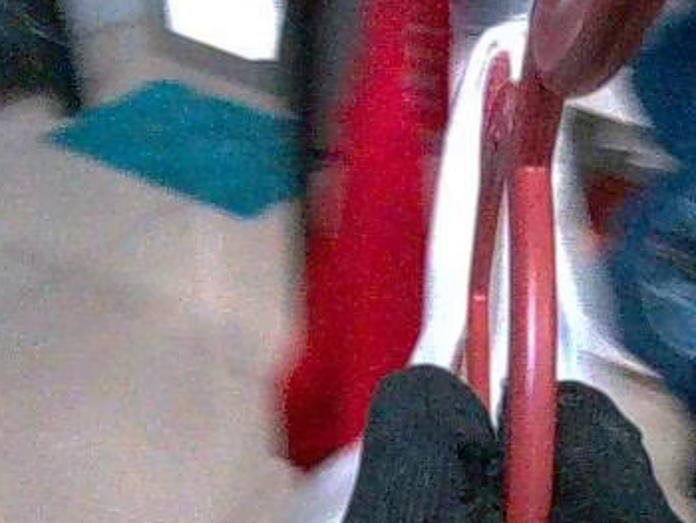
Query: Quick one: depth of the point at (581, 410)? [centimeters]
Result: 7.8 cm.
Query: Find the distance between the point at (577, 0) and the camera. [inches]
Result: 2.6 in.
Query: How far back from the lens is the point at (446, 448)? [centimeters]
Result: 7.1 cm.
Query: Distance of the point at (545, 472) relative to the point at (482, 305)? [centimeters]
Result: 7.5 cm.
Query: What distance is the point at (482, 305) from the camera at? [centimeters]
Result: 14.2 cm.
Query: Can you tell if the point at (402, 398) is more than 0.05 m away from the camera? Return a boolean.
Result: True
